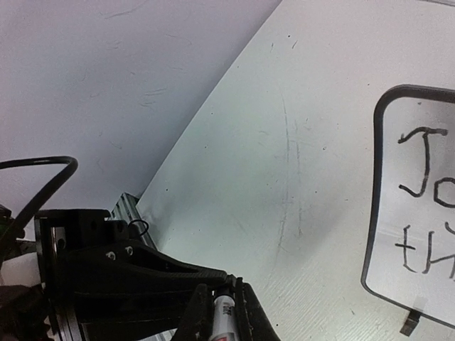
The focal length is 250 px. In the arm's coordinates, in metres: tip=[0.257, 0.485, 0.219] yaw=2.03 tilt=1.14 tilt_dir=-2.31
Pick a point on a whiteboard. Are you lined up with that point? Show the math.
Whiteboard: at (409, 261)
Spot straight below the gripper: (227, 293)
Offset right in the image: about 0.080 m
Offset up in the image: about 0.009 m
Image right, in the arm's axes = (cos(yaw), sin(yaw)) = (cos(2.03), sin(2.03)) = (-0.443, 0.896)
Image up, in the arm's axes = (-sin(yaw), cos(yaw)) = (-0.896, -0.443)
Move = offset right * image right + offset up * image up = 0.080 * (-0.443, 0.896) + 0.009 * (-0.896, -0.443) = (-0.044, 0.068) m
New position = tip + move = (0.257, 0.485) + (-0.044, 0.068) = (0.213, 0.553) m
Distance to move = sqrt((-0.044)^2 + 0.068^2) = 0.081 m
Lined up (within 0.02 m)? 0.081 >= 0.02, so no
